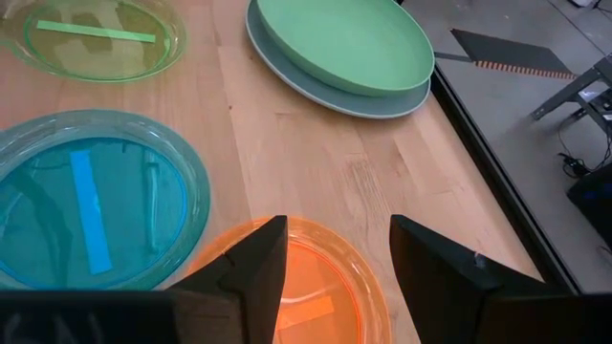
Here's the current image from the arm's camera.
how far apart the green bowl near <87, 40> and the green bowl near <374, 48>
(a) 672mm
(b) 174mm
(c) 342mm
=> (c)
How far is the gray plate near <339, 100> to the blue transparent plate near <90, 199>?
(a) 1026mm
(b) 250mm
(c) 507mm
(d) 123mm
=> (b)
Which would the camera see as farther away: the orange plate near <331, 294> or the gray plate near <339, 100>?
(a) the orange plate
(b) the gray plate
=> (b)
